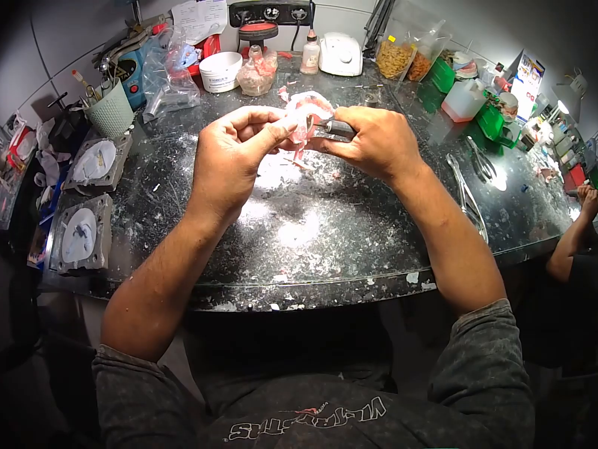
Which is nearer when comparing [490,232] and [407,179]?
[407,179]

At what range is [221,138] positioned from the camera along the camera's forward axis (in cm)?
19.2

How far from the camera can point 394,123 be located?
0.23m

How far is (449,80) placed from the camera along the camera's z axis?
0.45 m

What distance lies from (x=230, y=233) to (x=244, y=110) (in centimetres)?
15.6

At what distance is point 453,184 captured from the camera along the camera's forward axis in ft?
1.20

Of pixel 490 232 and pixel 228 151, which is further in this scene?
pixel 490 232

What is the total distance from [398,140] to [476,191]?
276 millimetres

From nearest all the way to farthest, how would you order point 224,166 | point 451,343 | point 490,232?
point 224,166 → point 451,343 → point 490,232

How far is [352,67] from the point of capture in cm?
43.3

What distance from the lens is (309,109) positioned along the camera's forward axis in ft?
0.73

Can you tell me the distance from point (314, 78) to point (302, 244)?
0.40 meters

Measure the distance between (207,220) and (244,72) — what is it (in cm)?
32.5

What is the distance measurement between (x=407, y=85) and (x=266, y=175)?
1.575ft

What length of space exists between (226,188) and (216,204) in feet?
0.06

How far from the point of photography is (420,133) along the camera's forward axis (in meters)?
0.40

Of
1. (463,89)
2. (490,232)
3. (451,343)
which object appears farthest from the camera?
(463,89)

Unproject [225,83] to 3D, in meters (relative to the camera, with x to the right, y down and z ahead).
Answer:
(-0.154, -0.285, 0.387)

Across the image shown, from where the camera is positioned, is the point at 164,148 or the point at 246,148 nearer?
the point at 246,148

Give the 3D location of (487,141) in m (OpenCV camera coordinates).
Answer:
(0.517, -0.230, 0.446)

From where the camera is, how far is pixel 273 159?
1.106 ft

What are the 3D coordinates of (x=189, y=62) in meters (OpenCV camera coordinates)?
(-0.249, -0.351, 0.371)

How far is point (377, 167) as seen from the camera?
252 mm
